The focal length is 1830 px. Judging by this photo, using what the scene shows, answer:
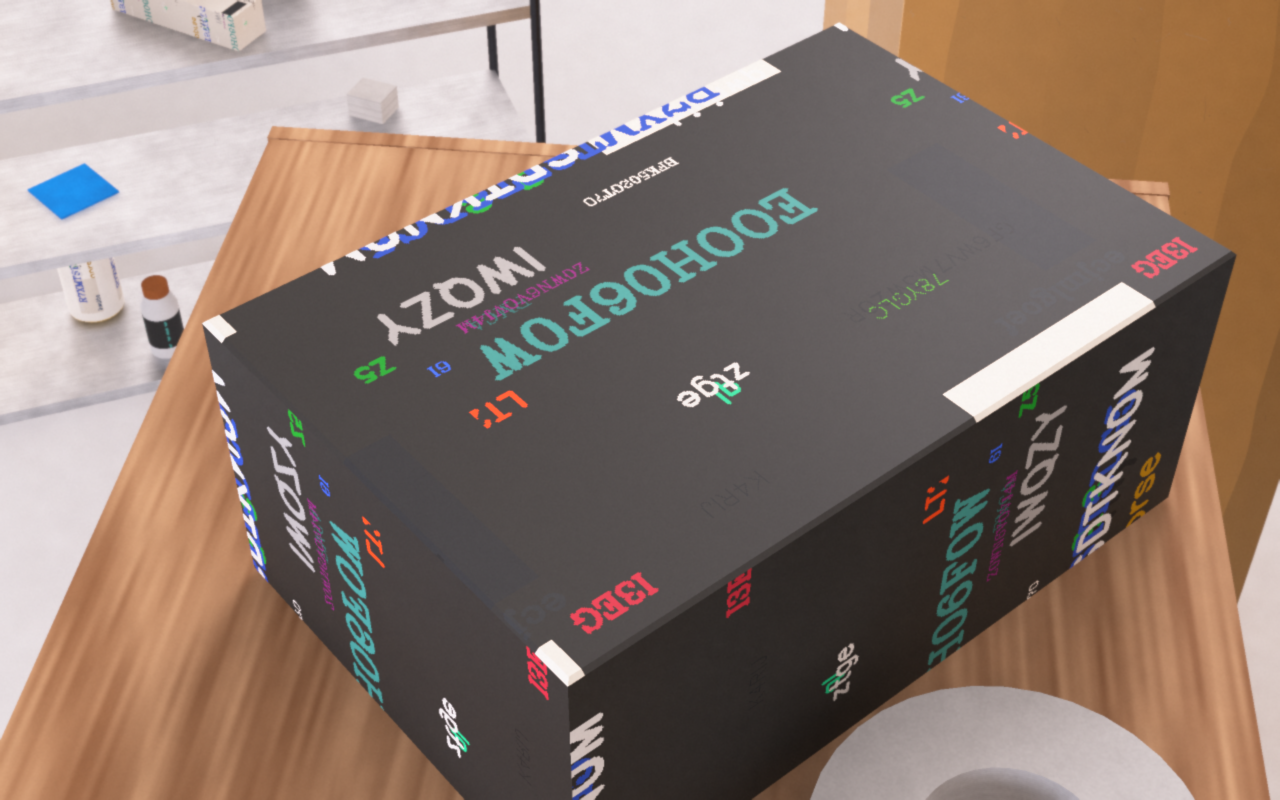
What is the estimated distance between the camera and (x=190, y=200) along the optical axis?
2042 millimetres

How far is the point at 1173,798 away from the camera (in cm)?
30.1

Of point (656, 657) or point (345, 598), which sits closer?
point (656, 657)

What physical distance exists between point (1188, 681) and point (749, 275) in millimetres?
113

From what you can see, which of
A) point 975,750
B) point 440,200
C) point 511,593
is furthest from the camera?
point 440,200

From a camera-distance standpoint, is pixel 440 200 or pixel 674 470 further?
pixel 440 200

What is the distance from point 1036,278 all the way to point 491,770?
0.424ft

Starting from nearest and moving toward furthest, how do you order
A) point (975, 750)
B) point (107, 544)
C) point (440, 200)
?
point (975, 750) < point (107, 544) < point (440, 200)

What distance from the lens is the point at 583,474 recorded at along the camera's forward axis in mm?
291

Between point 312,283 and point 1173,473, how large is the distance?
6.97 inches

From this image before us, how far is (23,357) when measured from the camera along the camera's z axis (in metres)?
2.153

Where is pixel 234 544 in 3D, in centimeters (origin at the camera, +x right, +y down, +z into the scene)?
(-8.2, 2.9, 36.9)

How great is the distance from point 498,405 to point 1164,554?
0.147 m

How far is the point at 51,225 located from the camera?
2008 millimetres

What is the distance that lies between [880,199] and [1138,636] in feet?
0.320

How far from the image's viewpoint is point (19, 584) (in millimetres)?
1914

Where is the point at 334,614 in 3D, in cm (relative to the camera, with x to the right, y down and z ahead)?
(-5.6, 3.9, 33.5)

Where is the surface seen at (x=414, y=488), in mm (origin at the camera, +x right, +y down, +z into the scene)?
(-36, 14, 289)

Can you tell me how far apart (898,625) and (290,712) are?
113 mm

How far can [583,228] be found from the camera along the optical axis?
13.32 inches

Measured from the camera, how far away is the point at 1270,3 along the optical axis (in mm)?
993

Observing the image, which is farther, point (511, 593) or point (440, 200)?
point (440, 200)

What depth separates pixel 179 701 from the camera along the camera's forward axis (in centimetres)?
34.0
